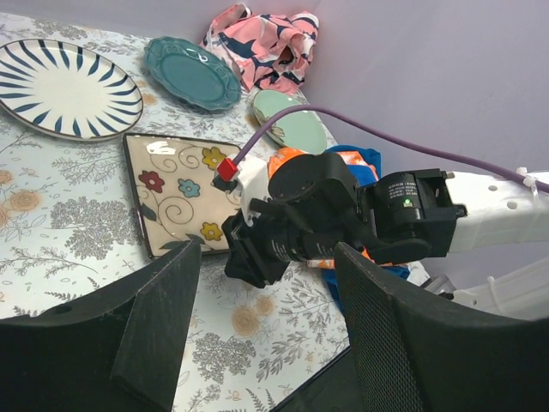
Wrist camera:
Looking through the camera, the spot at <456, 250> is about 31.1 cm away.
A string stretched from the spot at <378, 245> to the spot at <306, 190> would measure 8.6 cm.
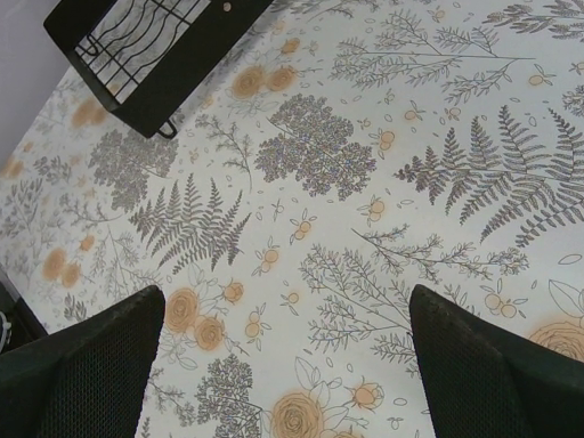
Looking through the camera, the spot at <481, 388> is about 9.1 cm away.
A string stretched from the spot at <203, 317> to the spot at <91, 402> would measure 28.5 cm.
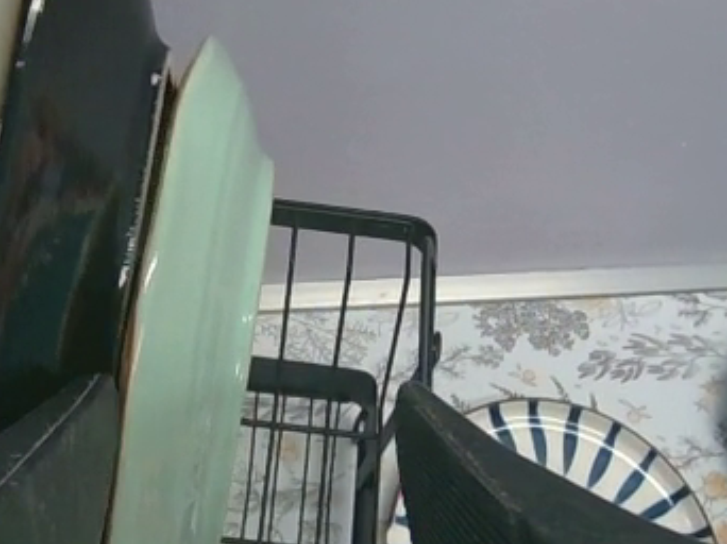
Looking through the camera, the spot at <619, 445> is about 56.0 cm away.
A string stretched from the spot at <466, 26> to the spot at <619, 445> would measure 29.4 cm.
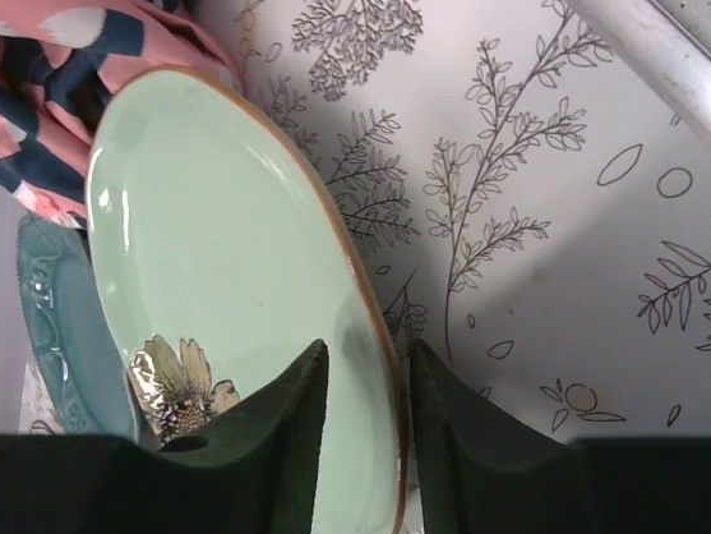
Looking through the camera, the spot at <677, 440> is about 3.3 cm away.
A string stretched from the spot at <448, 27> to the spot at <501, 46> would measure 1.6 cm.
